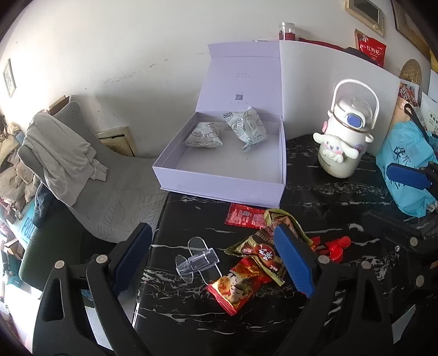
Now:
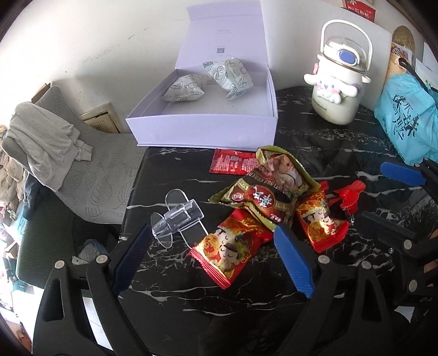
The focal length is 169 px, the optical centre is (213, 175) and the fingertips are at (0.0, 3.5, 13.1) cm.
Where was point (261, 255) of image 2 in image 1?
[260, 292]
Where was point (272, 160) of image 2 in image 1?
[277, 222]
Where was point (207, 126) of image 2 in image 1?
[225, 185]
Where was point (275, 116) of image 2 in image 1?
[283, 183]
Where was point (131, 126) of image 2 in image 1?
[156, 172]
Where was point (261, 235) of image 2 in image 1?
[262, 278]
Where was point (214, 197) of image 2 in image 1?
[228, 249]
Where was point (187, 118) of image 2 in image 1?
[208, 176]
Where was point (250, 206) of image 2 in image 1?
[256, 257]
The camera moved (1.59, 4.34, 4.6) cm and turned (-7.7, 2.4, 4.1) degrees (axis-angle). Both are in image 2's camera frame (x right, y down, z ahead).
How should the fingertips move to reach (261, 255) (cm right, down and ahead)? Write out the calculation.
In image 1: (260, 292)
Lens distortion: too large to triangulate
Estimated depth: about 15.0 cm
Right of the camera: about 4.7 cm
Down from the camera: about 7.9 cm
From the fingertips = (right, down, depth) - fingertips = (4.7, 7.9, 15.0) - (0.0, 3.5, 13.1) = (4.7, 4.4, 1.9) cm
Between the fingers? no
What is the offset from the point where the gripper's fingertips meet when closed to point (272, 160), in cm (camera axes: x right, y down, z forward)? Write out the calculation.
In image 1: (277, 222)
Lens distortion: too large to triangulate
Estimated depth: about 16.9 cm
Right of the camera: about 6.2 cm
Down from the camera: about -1.6 cm
From the fingertips = (right, down, depth) - fingertips = (6.2, -1.6, 16.9) - (0.0, 3.5, 13.1) = (6.2, -5.1, 3.8) cm
Between the fingers? no
